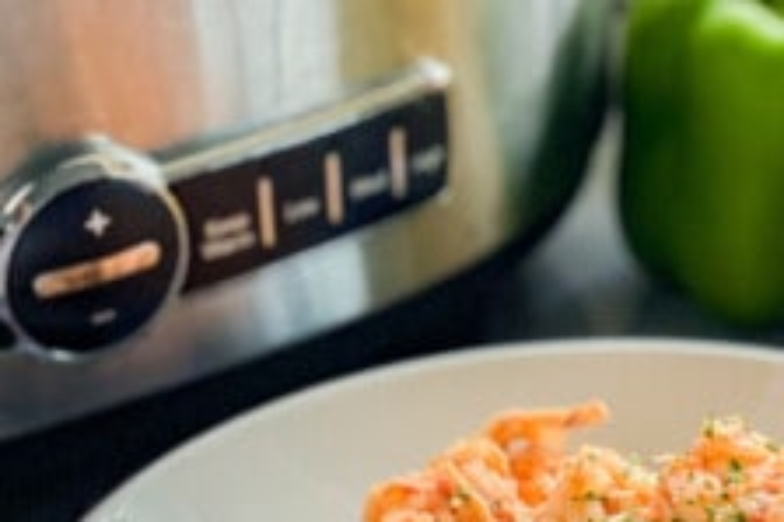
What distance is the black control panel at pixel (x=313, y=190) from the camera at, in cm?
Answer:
91.7 cm.
